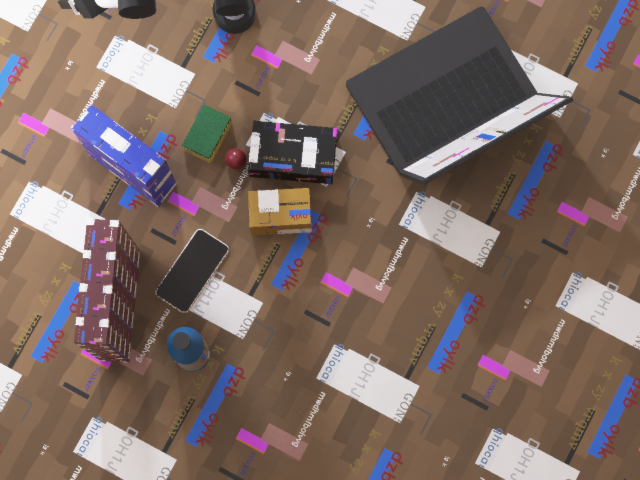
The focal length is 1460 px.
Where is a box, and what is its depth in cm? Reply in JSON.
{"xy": [292, 152], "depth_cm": 270.6}
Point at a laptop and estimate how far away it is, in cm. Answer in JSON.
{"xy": [449, 97], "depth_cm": 277.4}
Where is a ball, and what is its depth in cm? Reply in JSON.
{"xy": [235, 158], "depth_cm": 272.8}
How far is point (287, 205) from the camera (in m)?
2.671
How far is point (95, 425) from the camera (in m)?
2.674
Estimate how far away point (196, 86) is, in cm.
279.7
